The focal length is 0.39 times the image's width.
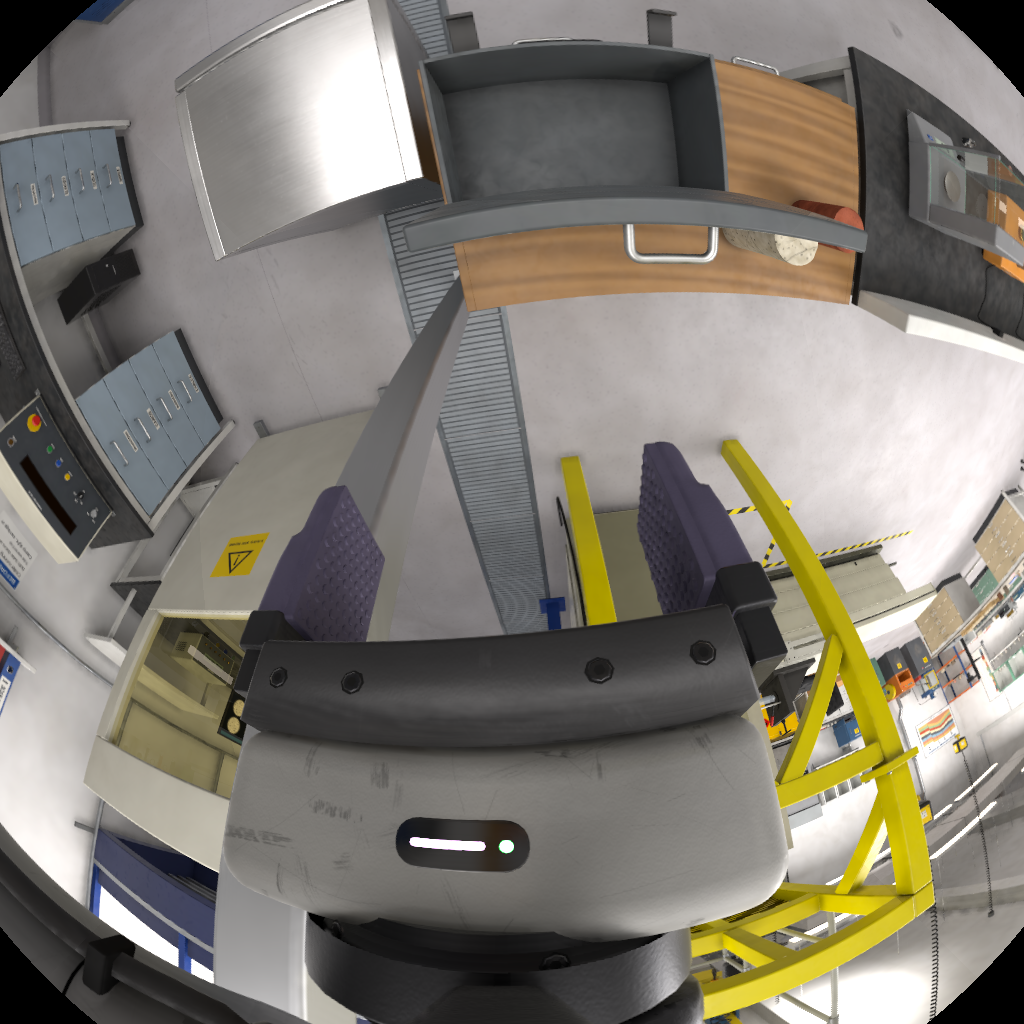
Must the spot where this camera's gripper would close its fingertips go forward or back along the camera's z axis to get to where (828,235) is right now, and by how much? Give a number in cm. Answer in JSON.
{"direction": "forward", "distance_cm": 8.9}

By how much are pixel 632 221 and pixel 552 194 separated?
0.324 feet

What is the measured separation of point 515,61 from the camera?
0.320 metres

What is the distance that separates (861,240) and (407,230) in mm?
428

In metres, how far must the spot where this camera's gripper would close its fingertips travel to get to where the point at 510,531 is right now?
2.351

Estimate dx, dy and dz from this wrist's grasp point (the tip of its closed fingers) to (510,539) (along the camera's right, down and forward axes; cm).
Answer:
(-0.5, 17.7, 239.7)

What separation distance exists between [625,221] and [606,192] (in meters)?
0.064

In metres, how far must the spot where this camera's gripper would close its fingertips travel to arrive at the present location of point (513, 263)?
0.741

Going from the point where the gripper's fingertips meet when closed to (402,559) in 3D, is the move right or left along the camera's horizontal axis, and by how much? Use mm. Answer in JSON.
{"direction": "left", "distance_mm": 101}

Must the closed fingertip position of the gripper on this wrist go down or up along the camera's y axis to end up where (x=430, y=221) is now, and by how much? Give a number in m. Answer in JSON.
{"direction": "up", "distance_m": 0.222}

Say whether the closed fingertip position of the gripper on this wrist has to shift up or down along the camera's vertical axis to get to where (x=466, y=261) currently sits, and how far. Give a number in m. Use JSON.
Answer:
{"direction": "up", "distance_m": 0.497}

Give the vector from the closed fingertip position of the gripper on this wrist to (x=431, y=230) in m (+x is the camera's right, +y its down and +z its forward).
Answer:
(-0.057, -0.216, 0.118)

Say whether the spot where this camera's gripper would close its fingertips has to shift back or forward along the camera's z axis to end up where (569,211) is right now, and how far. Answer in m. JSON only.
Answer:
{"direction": "forward", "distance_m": 0.109}

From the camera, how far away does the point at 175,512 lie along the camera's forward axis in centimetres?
198.4

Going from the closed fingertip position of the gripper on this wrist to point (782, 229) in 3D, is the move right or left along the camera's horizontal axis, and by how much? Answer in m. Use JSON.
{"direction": "right", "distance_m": 0.242}

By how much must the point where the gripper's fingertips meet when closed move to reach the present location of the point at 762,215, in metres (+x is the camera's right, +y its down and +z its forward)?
(0.218, -0.251, 0.092)

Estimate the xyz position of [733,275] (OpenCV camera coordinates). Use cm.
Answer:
(48.8, -52.1, 67.1)

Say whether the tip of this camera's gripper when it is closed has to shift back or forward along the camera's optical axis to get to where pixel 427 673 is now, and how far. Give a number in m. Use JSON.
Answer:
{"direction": "back", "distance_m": 0.068}

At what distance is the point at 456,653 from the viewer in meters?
0.065

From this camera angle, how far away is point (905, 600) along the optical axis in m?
2.281
